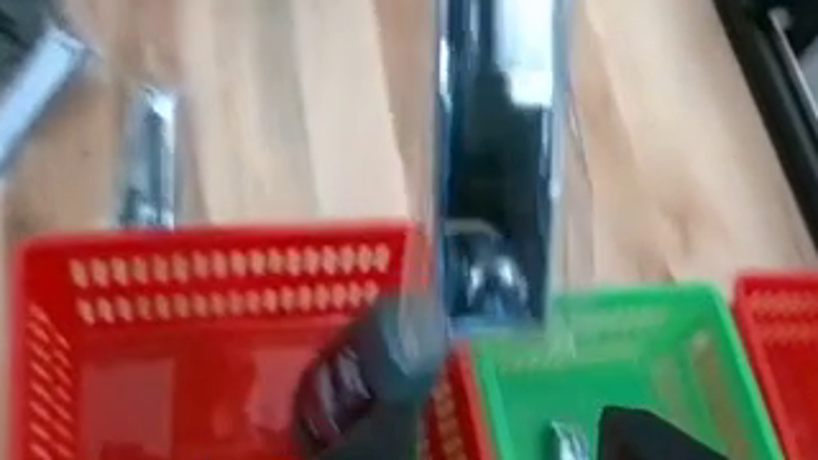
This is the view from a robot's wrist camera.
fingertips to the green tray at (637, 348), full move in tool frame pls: 81 millimeters to the right, 98 millimeters down and 240 millimeters forward
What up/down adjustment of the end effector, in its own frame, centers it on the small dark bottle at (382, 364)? 48 millimeters down
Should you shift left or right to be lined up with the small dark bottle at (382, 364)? left
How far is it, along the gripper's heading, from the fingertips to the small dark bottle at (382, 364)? 121 millimeters
